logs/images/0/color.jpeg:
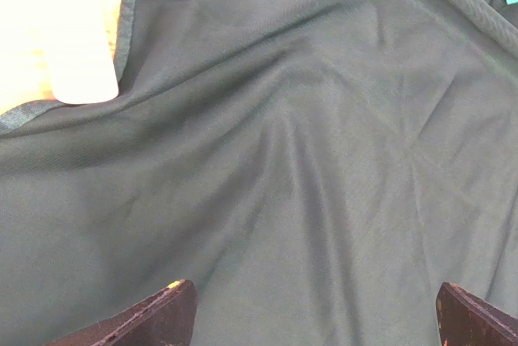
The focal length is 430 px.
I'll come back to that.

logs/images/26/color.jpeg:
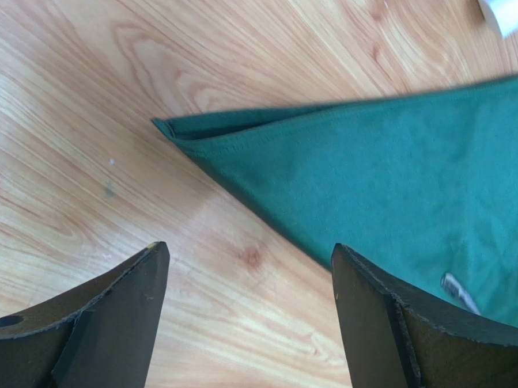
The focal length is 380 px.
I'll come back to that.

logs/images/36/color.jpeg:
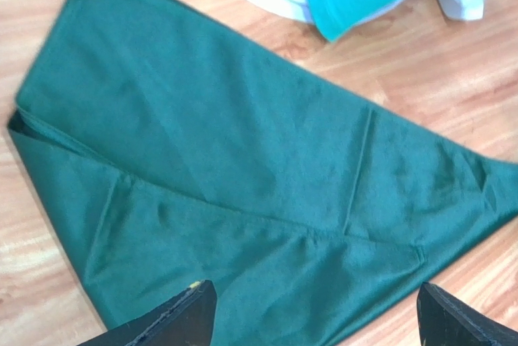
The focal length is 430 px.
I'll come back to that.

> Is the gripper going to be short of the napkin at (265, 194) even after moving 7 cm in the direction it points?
yes
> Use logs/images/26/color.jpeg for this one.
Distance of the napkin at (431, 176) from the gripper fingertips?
18.7 cm
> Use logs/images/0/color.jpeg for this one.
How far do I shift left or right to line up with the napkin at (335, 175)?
1.2 cm right
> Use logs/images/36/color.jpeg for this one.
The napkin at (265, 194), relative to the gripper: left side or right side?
left
